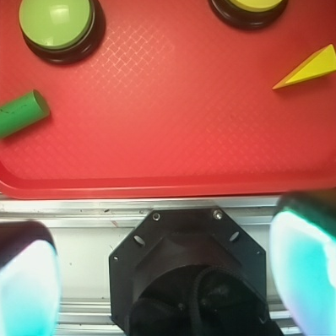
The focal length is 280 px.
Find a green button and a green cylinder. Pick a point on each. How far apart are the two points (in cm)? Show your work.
Green button: at (58, 17), depth ≈ 26.3 cm
Green cylinder: at (14, 115), depth ≈ 26.2 cm
Difference across the image ≈ 10.3 cm
Depth difference = 26.3 - 26.2 = 0.1 cm
Straight-line distance = √(difference across the image² + depth difference²) = √(10.3² + 0.1²) = 10.3 cm
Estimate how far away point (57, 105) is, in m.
0.295
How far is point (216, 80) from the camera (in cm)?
29.8
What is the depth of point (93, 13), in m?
0.274
